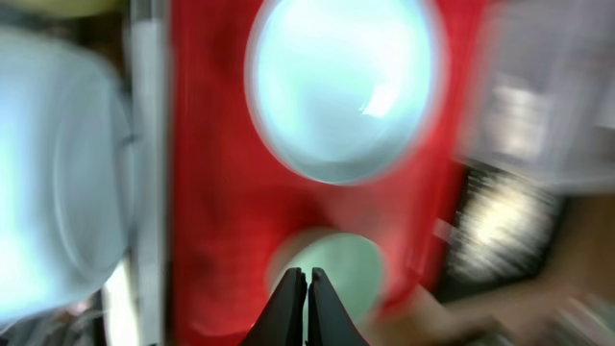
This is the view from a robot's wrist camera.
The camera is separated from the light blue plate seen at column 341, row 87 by 0.28 metres.
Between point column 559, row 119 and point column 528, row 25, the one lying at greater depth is point column 559, row 119.
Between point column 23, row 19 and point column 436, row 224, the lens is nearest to point column 23, row 19.
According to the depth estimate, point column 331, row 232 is 0.32 metres from the camera.
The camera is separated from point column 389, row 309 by 0.39 metres.
